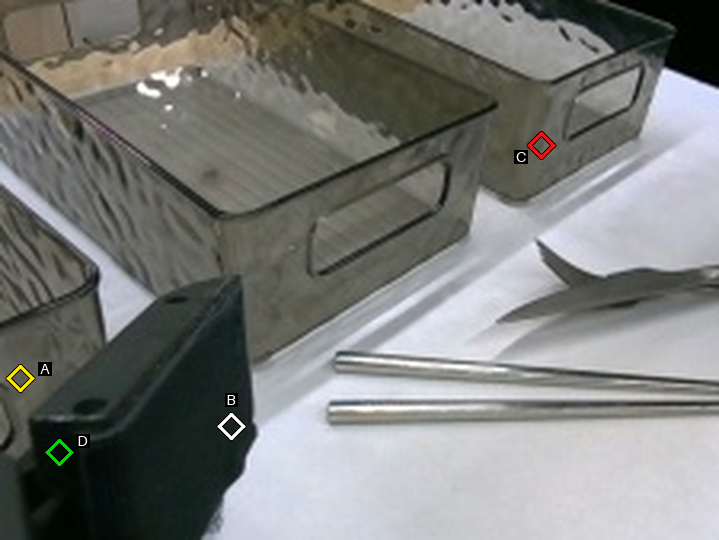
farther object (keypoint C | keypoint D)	keypoint C
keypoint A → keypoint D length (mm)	155
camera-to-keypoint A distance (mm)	207
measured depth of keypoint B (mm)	92
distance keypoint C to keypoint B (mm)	312
